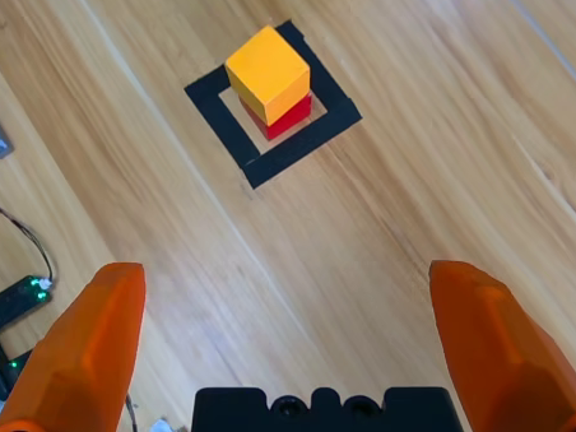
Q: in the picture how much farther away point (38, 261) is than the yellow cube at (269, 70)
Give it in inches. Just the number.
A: 2.3
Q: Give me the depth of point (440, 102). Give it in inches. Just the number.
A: 15.7
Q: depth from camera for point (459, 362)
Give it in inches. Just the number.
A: 5.0
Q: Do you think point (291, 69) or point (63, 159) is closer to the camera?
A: point (291, 69)
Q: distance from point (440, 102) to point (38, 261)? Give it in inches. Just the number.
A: 13.3
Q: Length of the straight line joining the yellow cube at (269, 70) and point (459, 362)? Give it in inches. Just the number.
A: 9.5
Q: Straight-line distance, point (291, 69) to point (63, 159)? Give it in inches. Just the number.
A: 8.0
